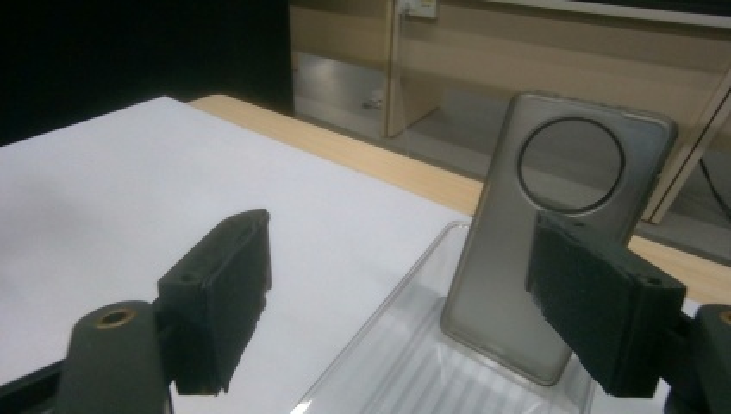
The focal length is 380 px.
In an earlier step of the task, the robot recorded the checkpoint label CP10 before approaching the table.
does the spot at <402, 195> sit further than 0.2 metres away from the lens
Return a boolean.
true
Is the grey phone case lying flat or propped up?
The grey phone case is propped up.
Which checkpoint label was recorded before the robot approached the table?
Checkpoint label CP10
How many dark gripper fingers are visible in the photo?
Two dark gripper fingers are visible.
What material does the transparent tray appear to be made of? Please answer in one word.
Plastic
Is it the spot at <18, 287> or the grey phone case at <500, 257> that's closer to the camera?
the grey phone case at <500, 257>
